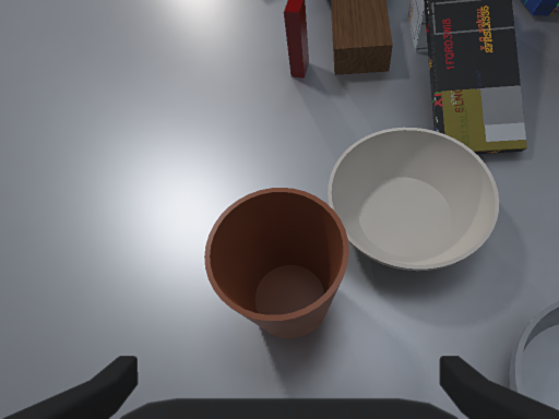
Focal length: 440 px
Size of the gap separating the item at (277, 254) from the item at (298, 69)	17.7 centimeters
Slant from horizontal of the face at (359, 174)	53 degrees
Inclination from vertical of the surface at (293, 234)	8 degrees
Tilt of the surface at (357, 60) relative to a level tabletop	90 degrees
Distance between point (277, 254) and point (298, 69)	19.1 centimeters
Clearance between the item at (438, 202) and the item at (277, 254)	1.6 centimeters
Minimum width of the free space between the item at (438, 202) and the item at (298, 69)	11.5 centimeters
